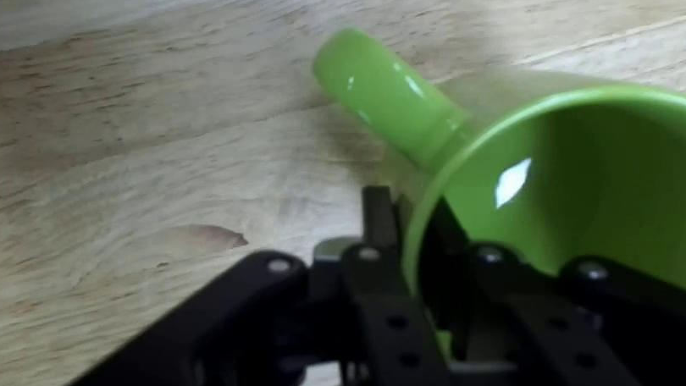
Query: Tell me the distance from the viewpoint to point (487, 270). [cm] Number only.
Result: 12.7
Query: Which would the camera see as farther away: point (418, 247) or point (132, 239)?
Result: point (132, 239)
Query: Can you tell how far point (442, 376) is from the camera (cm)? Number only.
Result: 8.9
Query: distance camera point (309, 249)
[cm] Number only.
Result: 27.3
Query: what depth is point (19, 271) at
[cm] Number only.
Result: 25.6
